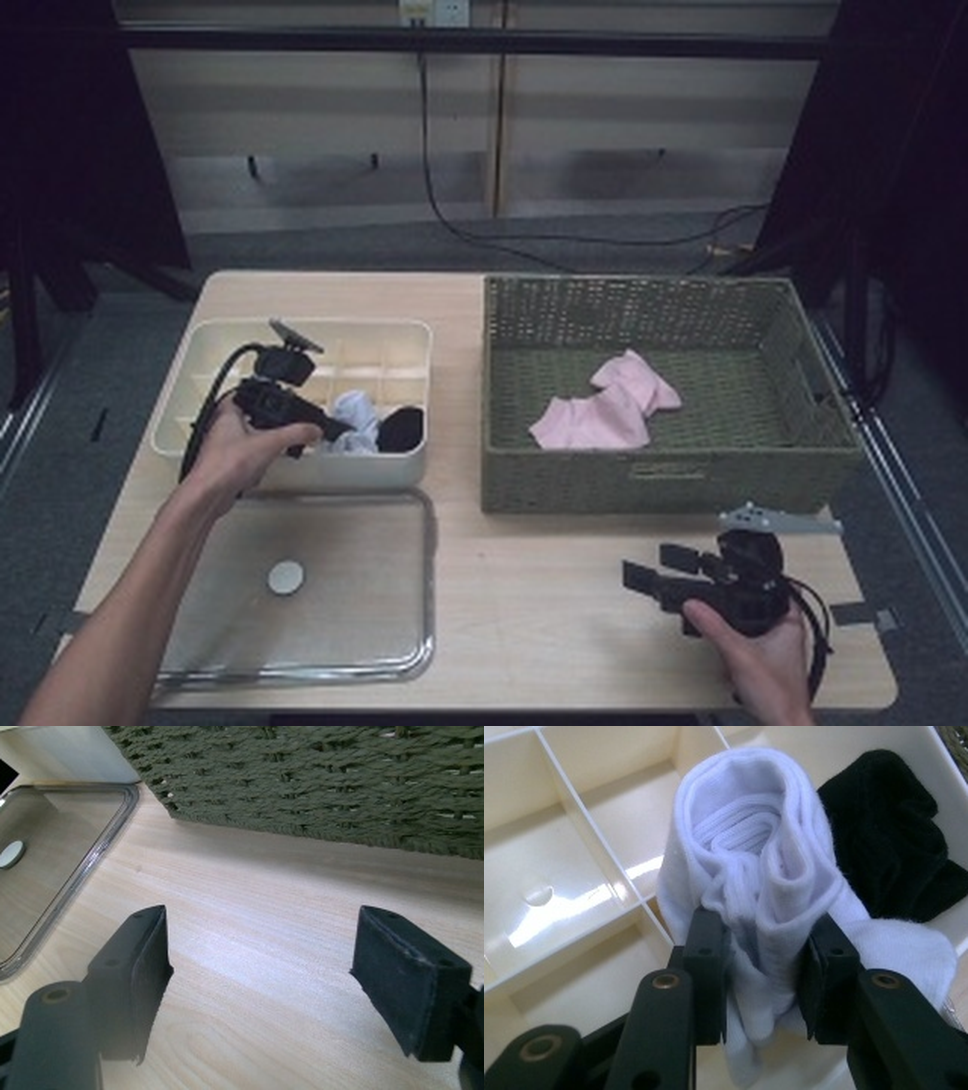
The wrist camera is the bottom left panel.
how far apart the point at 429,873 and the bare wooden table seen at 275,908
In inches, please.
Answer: approx. 2.9 inches
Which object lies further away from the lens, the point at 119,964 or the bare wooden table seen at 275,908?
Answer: the bare wooden table seen at 275,908
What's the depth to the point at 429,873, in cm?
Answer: approx. 15.0 centimeters
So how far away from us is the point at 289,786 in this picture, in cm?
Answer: approx. 16.1 centimeters
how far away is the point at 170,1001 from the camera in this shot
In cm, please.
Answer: approx. 17.4 centimeters
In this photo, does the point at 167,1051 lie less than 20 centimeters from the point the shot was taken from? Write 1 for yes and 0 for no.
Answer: 1
